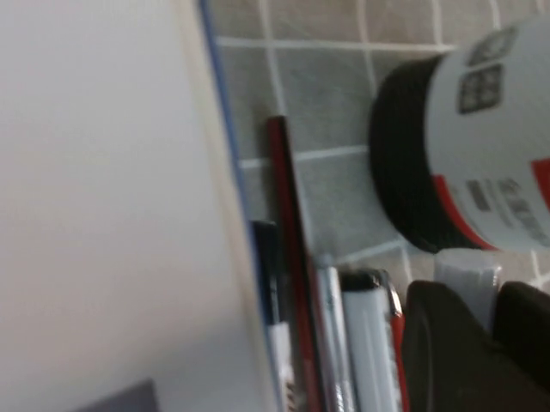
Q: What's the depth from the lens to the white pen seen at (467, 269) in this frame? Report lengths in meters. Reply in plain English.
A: The z-distance from the camera to the white pen seen at (467, 269) is 0.111 m.
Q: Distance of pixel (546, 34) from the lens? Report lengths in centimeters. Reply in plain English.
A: From where the picture was taken, pixel (546, 34) is about 15.1 cm away.
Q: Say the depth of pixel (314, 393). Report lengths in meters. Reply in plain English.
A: Along the camera's viewing axis, pixel (314, 393) is 0.170 m out.
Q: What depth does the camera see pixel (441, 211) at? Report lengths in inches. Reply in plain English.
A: The camera sees pixel (441, 211) at a depth of 7.2 in.
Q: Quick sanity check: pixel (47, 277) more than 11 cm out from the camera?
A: No.
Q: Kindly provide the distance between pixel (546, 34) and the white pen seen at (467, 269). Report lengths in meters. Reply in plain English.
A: Straight-line distance, pixel (546, 34) to the white pen seen at (467, 269): 0.084 m.
